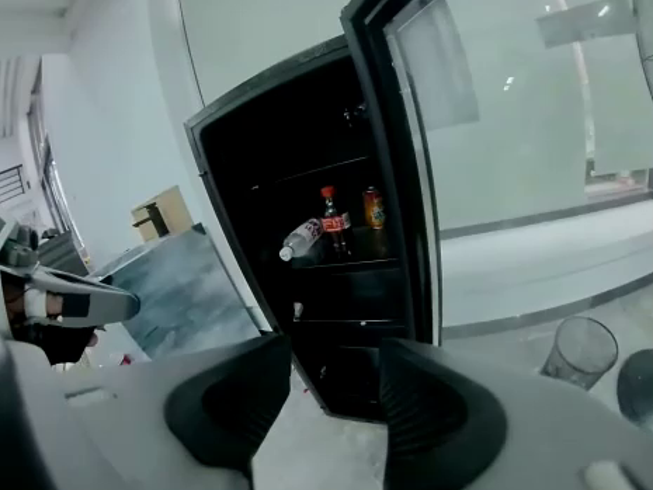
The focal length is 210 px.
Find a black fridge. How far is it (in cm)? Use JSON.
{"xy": [263, 170], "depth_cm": 48.7}
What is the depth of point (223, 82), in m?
0.766
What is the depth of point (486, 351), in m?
0.702
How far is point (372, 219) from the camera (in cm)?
55.6
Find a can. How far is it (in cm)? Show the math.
Location: (372, 197)
Edges: (371, 187), (376, 227)
Apparent size = √((376 − 371)² + (227 − 187)²) = 40 px
Real size ≈ 10.7 cm
Distance = focal length × real size / apparent size = 210 × 10.7 / 40 = 56.2 cm
